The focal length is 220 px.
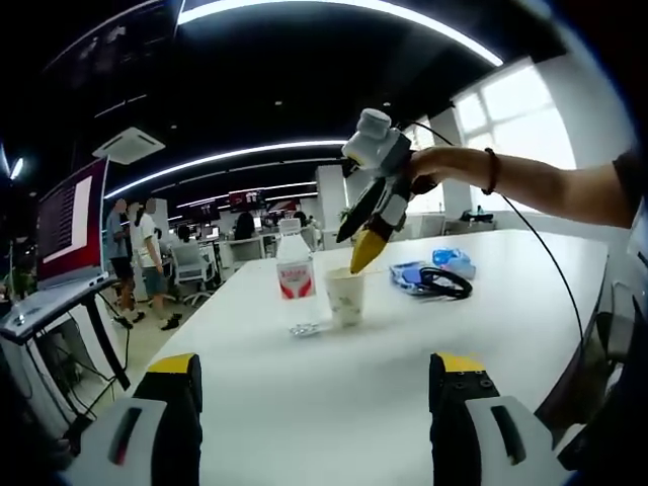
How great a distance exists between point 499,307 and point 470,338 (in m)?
0.13

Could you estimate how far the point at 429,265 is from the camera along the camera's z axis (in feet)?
1.79

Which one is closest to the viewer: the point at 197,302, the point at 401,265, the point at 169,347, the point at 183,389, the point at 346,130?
the point at 183,389

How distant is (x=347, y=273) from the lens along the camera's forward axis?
0.36 m

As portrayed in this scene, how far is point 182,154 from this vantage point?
10.811 ft

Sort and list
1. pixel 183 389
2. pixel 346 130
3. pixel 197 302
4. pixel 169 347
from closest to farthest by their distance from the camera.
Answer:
pixel 183 389 → pixel 169 347 → pixel 197 302 → pixel 346 130

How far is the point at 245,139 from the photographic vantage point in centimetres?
365.8

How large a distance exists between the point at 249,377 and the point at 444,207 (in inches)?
139.00

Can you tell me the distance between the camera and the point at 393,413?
0.15 metres

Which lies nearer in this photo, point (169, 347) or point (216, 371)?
point (216, 371)

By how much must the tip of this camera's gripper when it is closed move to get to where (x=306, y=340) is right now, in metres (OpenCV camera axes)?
(-0.021, 0.078, 0.185)

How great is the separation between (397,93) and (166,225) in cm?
552.9

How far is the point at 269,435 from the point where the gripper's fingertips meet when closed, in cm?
11.7

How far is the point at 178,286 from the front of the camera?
276.2cm

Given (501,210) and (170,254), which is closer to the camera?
(501,210)

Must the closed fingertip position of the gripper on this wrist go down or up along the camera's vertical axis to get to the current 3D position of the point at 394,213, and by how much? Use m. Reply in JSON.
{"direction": "up", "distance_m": 0.101}

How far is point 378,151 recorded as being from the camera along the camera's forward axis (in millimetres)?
253

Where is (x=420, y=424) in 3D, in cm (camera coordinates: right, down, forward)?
(8.6, 14.6, 12.8)

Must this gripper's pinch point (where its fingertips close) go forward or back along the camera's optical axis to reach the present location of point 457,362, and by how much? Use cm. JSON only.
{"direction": "back", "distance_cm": 4.3}

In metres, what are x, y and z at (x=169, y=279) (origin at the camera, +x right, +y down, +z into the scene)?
(-2.374, 0.366, 2.723)

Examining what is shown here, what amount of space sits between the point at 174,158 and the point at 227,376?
469.7 centimetres

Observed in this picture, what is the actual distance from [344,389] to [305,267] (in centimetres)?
17.2

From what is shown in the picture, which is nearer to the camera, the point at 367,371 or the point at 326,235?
the point at 367,371

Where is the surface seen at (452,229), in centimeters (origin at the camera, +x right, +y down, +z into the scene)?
(165.4, -34.5, 234.0)

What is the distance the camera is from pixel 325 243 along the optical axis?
3146 mm

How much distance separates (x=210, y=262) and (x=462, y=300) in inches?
124.68

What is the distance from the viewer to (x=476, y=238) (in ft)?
3.45
